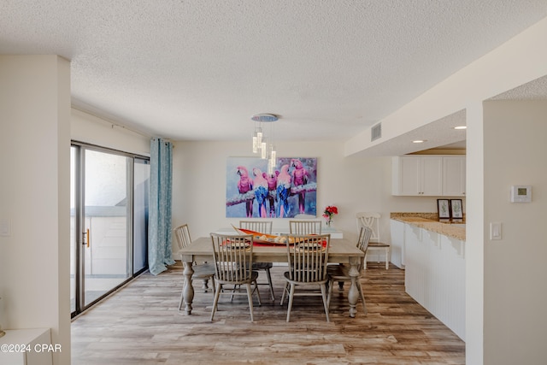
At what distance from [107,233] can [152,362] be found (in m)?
2.23

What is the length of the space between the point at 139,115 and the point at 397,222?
472cm

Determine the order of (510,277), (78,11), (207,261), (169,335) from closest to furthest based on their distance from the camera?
(78,11) → (510,277) → (169,335) → (207,261)

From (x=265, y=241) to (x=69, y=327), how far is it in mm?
2155

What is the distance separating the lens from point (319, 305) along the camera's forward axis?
366 centimetres

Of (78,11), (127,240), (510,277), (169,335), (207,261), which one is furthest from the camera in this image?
(127,240)

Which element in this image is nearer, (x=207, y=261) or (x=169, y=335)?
(x=169, y=335)

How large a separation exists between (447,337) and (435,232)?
103 centimetres

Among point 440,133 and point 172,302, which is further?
point 172,302

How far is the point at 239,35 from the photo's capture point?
1733 millimetres

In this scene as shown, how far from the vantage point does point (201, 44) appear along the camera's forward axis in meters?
1.84

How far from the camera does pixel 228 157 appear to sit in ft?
19.2

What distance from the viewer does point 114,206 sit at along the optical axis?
427 centimetres

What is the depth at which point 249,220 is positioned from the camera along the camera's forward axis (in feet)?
19.0

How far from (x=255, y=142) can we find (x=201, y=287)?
91.5 inches

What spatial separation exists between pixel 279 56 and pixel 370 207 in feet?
14.6

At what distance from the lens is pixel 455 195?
17.9 feet

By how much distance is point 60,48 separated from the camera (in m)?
1.94

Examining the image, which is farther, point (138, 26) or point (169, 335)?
point (169, 335)

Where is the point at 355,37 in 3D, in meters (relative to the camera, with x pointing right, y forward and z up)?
(0.48, 1.75, 0.85)

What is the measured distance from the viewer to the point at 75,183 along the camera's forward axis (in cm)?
339

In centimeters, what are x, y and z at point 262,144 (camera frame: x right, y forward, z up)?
(-13, 358, 46)

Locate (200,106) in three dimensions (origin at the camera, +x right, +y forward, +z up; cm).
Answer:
(-81, 331, 84)
